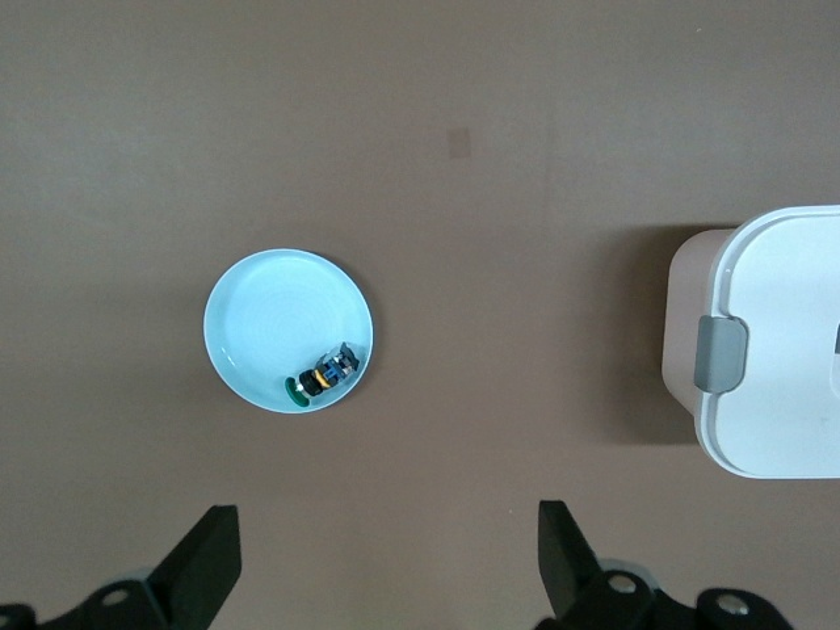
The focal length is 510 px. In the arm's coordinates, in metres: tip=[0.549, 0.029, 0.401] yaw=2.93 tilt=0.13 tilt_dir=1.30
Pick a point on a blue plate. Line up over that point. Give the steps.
Blue plate: pixel (284, 305)
Spot straight below the gripper: (417, 296)
Gap right in the picture: about -0.147 m
Gap up in the picture: about -0.006 m
Picture right, in the arm's axes = (cos(yaw), sin(yaw)) = (cos(2.93), sin(2.93)) = (-0.978, 0.210)
Picture up, in the arm's axes = (-sin(yaw), cos(yaw)) = (-0.210, -0.978)
Move = gap right * picture right + gap up * picture up = -0.147 * (-0.978, 0.210) + (-0.006) * (-0.210, -0.978) = (0.145, -0.025) m
Target = tip + move = (0.549, 0.029) + (0.145, -0.025) = (0.694, 0.004) m
Length of the move = sqrt(0.145^2 + (-0.025)^2) = 0.147 m
Lined up already (within 0.02 m)? 0.147 >= 0.02, so no
